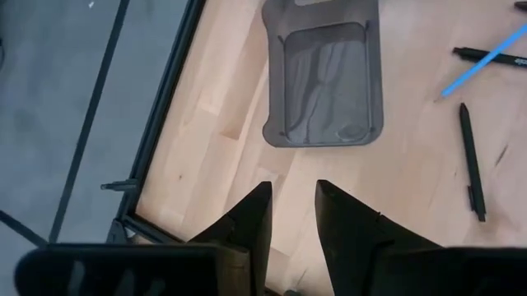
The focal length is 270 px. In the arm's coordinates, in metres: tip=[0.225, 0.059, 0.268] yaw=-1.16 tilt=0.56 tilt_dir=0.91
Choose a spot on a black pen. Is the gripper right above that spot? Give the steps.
Black pen: at (476, 200)
Where the gripper would land: (331, 189)
Gap right in the image ~ 0.171 m
Gap up in the image ~ -0.012 m
Image right, in the arm's axes = (cos(yaw), sin(yaw)) = (cos(-1.16), sin(-1.16)) = (0.399, -0.917)
Image up, in the arm's axes = (-sin(yaw), cos(yaw)) = (0.917, 0.399)
Move = gap right * image right + gap up * image up = 0.171 * (0.399, -0.917) + (-0.012) * (0.917, 0.399) = (0.057, -0.162) m
Goal = tip + move = (0.225, 0.059) + (0.057, -0.162) = (0.282, -0.103) m
Distance to move = sqrt(0.057**2 + (-0.162)**2) = 0.172 m
Lined up (within 0.02 m)? 0.172 >= 0.02, so no
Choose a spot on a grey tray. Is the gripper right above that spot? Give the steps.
Grey tray: at (323, 34)
Where the gripper would land: (331, 189)
Gap right in the image ~ -0.003 m
Gap up in the image ~ 0.230 m
Image right, in the arm's axes = (cos(yaw), sin(yaw)) = (cos(-1.16), sin(-1.16)) = (0.399, -0.917)
Image up, in the arm's axes = (-sin(yaw), cos(yaw)) = (0.917, 0.399)
Move = gap right * image right + gap up * image up = -0.003 * (0.399, -0.917) + 0.230 * (0.917, 0.399) = (0.210, 0.095) m
Goal = tip + move = (0.225, 0.059) + (0.210, 0.095) = (0.435, 0.154) m
Distance to move = sqrt(0.210**2 + 0.095**2) = 0.230 m
Lined up (within 0.02 m)? 0.230 >= 0.02, so no
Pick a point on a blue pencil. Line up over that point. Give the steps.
Blue pencil: at (513, 39)
Where the gripper would land: (331, 189)
Gap right in the image ~ 0.220 m
Gap up in the image ~ 0.180 m
Image right, in the arm's axes = (cos(yaw), sin(yaw)) = (cos(-1.16), sin(-1.16)) = (0.399, -0.917)
Image up, in the arm's axes = (-sin(yaw), cos(yaw)) = (0.917, 0.399)
Move = gap right * image right + gap up * image up = 0.220 * (0.399, -0.917) + 0.180 * (0.917, 0.399) = (0.253, -0.130) m
Goal = tip + move = (0.225, 0.059) + (0.253, -0.130) = (0.478, -0.071) m
Distance to move = sqrt(0.253**2 + (-0.130)**2) = 0.284 m
Lined up before moving (within 0.02 m)? 0.284 >= 0.02, so no
